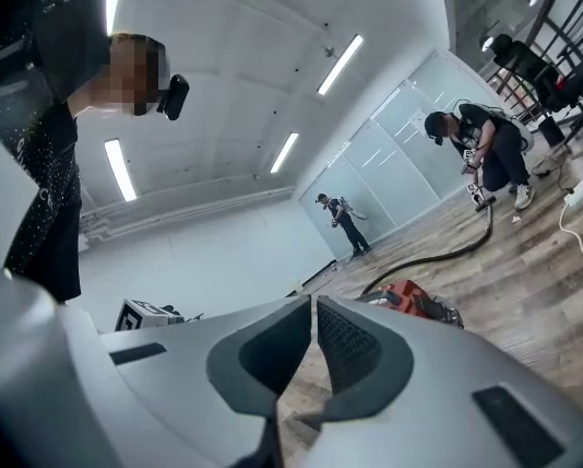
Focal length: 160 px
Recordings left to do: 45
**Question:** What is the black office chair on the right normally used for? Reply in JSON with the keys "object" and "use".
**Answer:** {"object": "office chair", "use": "sitting on"}

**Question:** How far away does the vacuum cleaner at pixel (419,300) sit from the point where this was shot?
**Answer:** ~0.30m.

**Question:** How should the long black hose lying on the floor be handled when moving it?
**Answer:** Lift it gently and avoid kinking it or yanking it sideways.

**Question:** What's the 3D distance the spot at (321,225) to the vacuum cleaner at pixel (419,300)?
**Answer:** ~4.98m.

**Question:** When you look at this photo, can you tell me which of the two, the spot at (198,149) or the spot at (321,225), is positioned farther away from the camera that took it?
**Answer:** The spot at (321,225).

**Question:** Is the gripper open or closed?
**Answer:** The gripper is nearly closed, with only a narrow gap between its dark jaws.

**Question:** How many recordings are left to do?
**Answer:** There are 45 recordings left to do.

